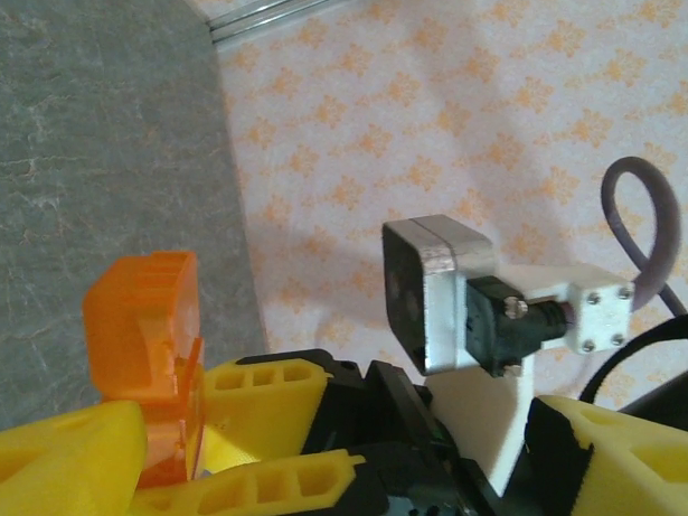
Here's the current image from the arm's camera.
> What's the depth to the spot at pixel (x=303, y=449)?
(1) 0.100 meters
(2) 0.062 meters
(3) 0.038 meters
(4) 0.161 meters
4
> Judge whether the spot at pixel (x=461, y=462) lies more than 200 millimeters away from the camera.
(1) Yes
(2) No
2
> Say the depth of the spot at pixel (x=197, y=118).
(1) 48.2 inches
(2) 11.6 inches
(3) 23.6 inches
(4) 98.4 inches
3
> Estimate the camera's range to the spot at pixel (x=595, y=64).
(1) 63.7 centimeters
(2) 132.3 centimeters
1
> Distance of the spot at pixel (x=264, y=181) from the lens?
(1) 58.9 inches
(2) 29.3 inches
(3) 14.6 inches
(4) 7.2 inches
2
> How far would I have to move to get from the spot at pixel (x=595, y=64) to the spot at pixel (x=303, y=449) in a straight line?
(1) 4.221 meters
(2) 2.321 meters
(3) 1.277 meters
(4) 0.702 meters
4
